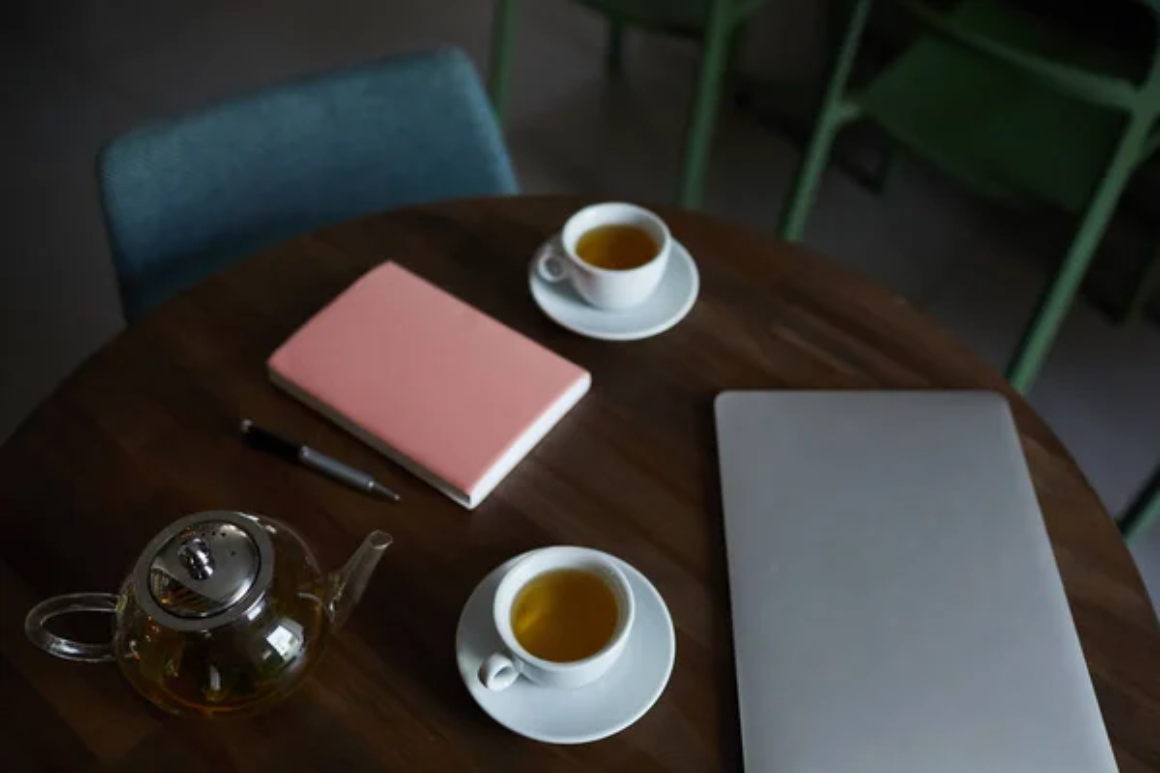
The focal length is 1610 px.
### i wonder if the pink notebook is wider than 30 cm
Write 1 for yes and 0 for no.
0

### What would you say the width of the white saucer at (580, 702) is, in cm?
about 13.4 cm

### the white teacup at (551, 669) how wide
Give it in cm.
about 8.6 cm

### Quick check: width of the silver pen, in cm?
about 1.2 cm

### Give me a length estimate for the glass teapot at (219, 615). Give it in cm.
about 20.9 cm

